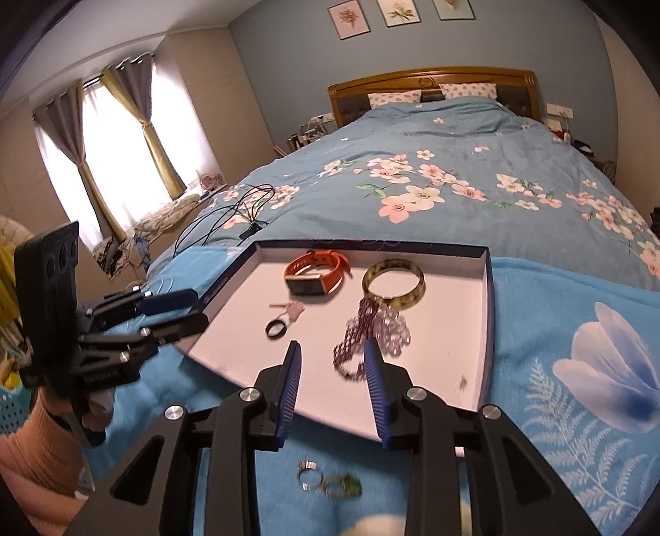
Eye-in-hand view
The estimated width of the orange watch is 7.4 cm.
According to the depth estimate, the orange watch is 26.1 cm from the camera.
